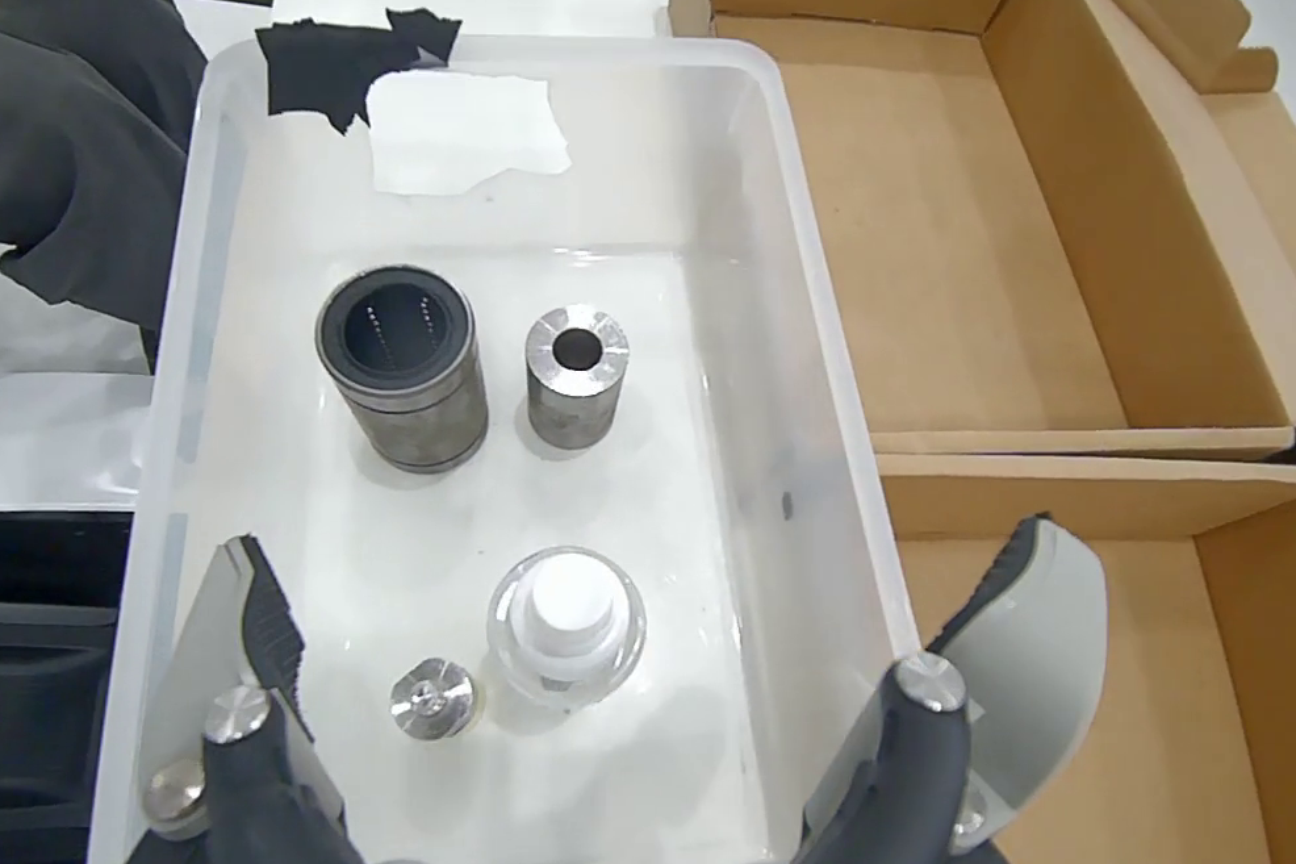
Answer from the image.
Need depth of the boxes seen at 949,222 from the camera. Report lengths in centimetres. I'd say 33.3 cm.
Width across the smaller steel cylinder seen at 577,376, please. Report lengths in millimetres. Around 35 mm, I'd say.
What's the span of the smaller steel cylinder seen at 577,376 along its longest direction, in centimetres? Around 6.0 cm long.
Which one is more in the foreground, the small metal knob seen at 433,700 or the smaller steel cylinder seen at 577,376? The small metal knob, by the look of it.
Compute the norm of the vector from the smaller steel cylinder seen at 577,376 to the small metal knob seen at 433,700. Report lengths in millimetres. Roughly 120 mm.
